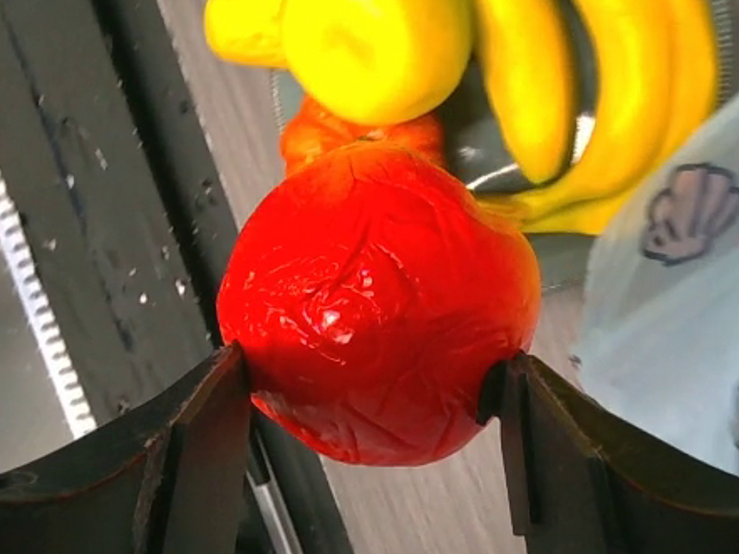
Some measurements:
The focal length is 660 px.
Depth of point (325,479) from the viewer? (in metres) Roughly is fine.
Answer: Approximately 0.41 metres.
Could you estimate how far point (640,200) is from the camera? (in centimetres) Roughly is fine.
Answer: Roughly 26 centimetres from the viewpoint.
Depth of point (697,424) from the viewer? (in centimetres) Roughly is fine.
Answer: It's about 23 centimetres away.
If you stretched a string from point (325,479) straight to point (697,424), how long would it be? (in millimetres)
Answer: The distance is about 244 millimetres.
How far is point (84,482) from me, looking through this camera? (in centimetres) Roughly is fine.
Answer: Roughly 8 centimetres from the viewpoint.
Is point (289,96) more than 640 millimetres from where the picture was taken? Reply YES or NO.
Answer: NO.
